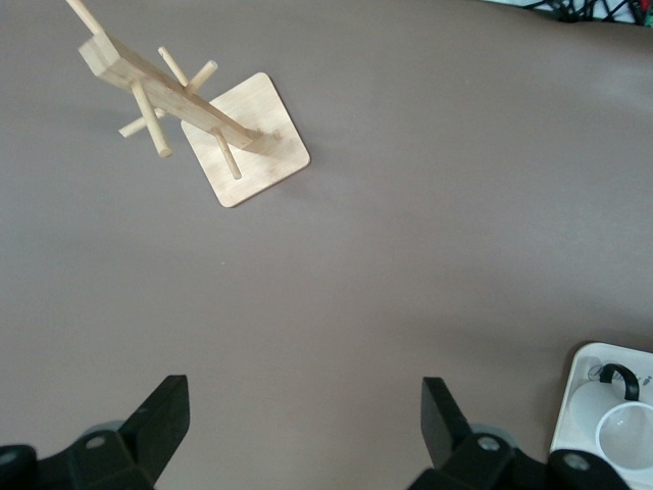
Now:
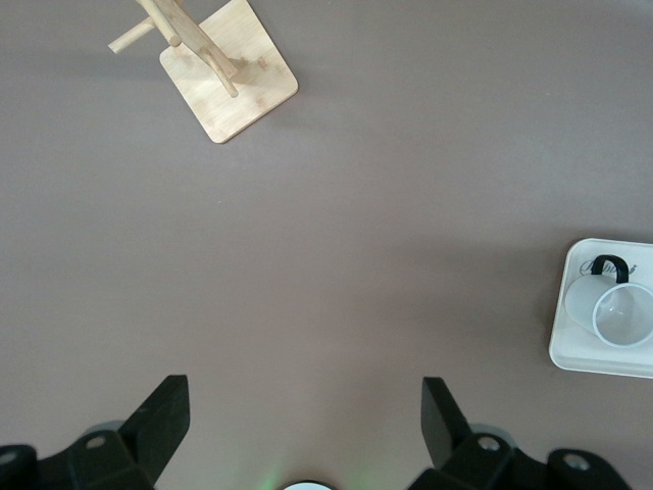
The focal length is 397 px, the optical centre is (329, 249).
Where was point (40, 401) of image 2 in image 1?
[26, 439]
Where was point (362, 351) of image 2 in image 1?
[350, 430]
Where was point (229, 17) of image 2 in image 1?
[250, 90]
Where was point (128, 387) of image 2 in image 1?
hidden
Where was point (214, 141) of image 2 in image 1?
[223, 205]
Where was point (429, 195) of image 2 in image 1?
[431, 279]
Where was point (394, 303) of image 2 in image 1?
[387, 385]
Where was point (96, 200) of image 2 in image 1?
[106, 249]
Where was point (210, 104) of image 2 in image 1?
[223, 170]
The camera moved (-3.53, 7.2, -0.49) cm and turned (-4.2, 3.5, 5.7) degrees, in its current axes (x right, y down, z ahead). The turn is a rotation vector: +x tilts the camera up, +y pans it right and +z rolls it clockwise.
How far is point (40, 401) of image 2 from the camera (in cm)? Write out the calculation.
Same point in image 1: (26, 439)
Lens distortion: small
Without the rotation = (26, 439) rotated by (4.2, -3.5, -5.7) degrees = (17, 443)
Parallax in y = 443 - 401 = 42 px
Pixels from centre = 443 - 249 = 194 px
Depth = (focal length * move down - pixels from centre * move ahead) / parallax = (397 * 7.2 - 194 * (-0.49)) / 42 = (2858.4 - (-95.06)) / 42 = 2953.46 / 42 = 70.3 cm
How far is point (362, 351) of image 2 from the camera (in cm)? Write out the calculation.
Same point in image 1: (350, 430)
Lens distortion: small
Without the rotation = (350, 430) rotated by (4.2, -3.5, -5.7) degrees = (341, 394)
Parallax in y = 394 - 351 = 43 px
Pixels from centre = 394 - 249 = 145 px
Depth = (focal length * move down - pixels from centre * move ahead) / parallax = (397 * 7.2 - 145 * (-0.49)) / 43 = (2858.4 - (-71.05)) / 43 = 2929.45 / 43 = 68.1 cm
